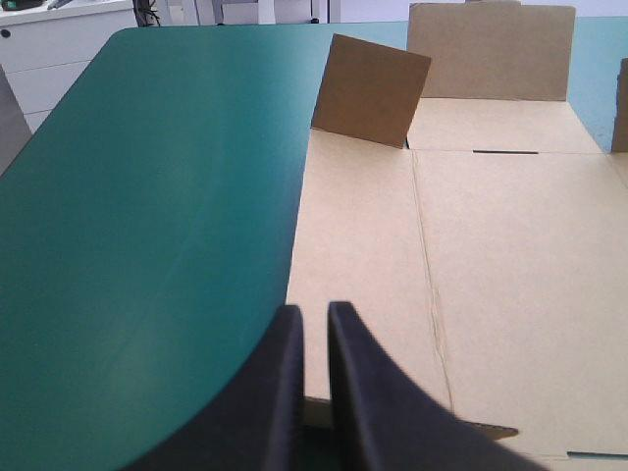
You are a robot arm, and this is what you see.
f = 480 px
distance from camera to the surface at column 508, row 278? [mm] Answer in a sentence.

The surface at column 508, row 278 has a depth from the camera of 339 millimetres.

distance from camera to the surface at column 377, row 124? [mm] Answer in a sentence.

The surface at column 377, row 124 has a depth from the camera of 451 millimetres.

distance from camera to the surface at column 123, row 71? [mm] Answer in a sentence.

The surface at column 123, row 71 has a depth from the camera of 606 millimetres.

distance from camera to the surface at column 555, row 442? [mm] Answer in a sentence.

The surface at column 555, row 442 has a depth from the camera of 258 millimetres.

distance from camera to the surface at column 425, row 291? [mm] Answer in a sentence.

The surface at column 425, row 291 has a depth from the camera of 317 millimetres.

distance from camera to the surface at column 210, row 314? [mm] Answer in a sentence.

The surface at column 210, row 314 has a depth from the camera of 325 millimetres.

